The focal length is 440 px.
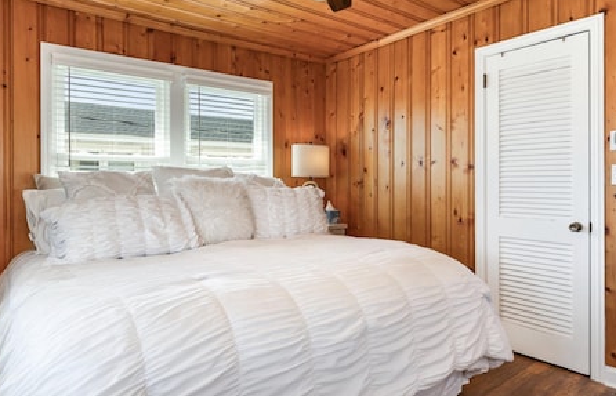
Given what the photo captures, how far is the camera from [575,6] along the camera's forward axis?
8.85 ft

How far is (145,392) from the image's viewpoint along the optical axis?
1.17 m

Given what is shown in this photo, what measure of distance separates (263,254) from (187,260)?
380mm

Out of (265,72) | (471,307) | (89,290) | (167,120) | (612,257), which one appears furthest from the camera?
(265,72)

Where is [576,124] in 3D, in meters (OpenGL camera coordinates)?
(1.61, 0.44, -2.69)

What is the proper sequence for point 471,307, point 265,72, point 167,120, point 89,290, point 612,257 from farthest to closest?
point 265,72 → point 167,120 → point 612,257 → point 471,307 → point 89,290

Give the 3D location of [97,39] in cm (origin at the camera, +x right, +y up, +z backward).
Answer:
(-155, 117, -313)

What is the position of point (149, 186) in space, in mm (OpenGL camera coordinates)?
(-1070, 75, -2899)

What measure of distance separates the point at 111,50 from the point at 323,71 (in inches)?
83.6

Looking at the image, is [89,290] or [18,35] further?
[18,35]

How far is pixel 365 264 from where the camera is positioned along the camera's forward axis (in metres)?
2.04

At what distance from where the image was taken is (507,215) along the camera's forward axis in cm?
304

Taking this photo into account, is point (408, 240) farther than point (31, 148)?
Yes

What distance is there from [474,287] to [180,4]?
2.67m

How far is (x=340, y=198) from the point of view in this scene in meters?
4.45

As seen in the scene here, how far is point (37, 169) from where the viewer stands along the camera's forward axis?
2.90m

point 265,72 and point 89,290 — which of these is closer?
point 89,290

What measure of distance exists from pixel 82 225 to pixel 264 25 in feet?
7.17

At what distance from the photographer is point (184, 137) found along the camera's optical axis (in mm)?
3566

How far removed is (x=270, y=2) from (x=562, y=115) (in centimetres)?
206

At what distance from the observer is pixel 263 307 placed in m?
1.50

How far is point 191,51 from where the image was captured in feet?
11.9

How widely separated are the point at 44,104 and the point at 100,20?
756mm
